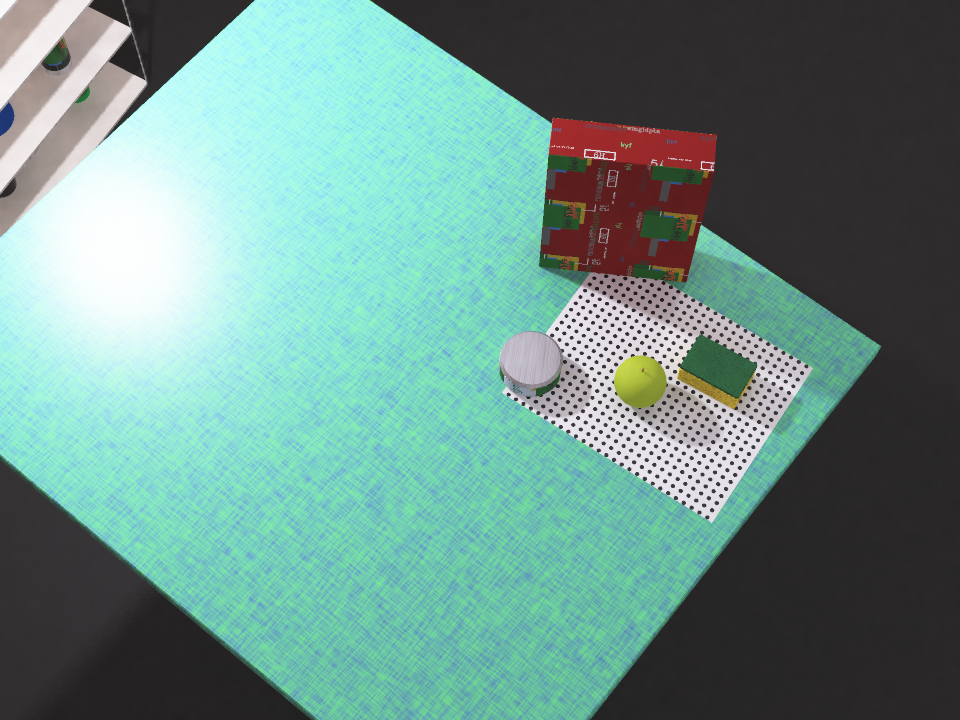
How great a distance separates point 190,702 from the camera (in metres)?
2.909

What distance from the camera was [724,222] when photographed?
10.919ft

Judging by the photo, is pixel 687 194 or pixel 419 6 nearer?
pixel 687 194

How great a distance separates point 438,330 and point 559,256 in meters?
0.194

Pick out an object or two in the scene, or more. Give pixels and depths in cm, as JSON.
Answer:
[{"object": "sponge", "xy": [717, 371], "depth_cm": 222.8}]

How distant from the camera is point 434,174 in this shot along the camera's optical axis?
2401 mm

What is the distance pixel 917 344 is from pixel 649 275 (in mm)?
1080

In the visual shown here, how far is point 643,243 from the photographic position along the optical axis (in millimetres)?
2246

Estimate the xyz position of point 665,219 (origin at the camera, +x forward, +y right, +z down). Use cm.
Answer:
(218.4, 24.0, -18.2)

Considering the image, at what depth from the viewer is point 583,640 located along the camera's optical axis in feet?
6.925

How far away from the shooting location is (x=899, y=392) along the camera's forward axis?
10.411ft

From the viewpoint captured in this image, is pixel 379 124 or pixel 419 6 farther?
pixel 419 6

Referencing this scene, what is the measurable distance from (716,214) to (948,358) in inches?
20.70

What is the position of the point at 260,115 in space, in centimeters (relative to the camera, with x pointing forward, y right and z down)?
(244.1, -31.7, -35.3)

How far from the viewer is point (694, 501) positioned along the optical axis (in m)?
2.191

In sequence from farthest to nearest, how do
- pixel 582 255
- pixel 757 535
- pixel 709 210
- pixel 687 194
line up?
pixel 709 210, pixel 757 535, pixel 582 255, pixel 687 194

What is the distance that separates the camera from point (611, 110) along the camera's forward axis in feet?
11.281

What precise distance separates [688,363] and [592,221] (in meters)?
0.227
